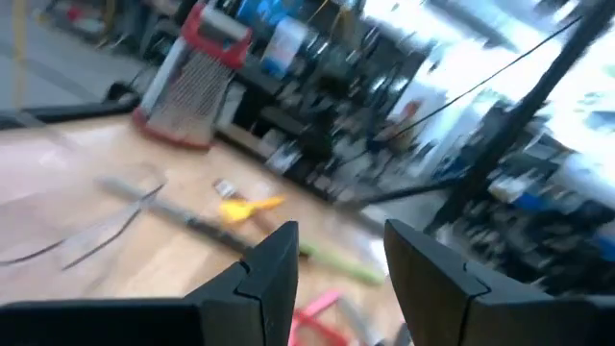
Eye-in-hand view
Query: gripper has to go right for the yellow plastic spatula? Reply YES or NO.
Result: NO.
Query: Compute the distance along the gripper's forward axis from the finger tips to the yellow plastic spatula.
Result: About 35.2 cm.
